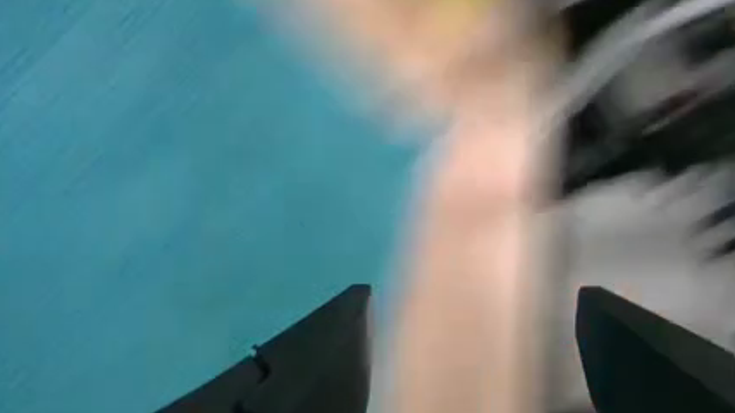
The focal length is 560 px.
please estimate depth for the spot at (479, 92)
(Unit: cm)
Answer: 36.7
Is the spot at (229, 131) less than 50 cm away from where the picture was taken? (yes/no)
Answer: yes
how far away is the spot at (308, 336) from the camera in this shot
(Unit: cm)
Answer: 8.2
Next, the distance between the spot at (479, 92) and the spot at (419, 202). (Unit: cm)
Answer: 11.6
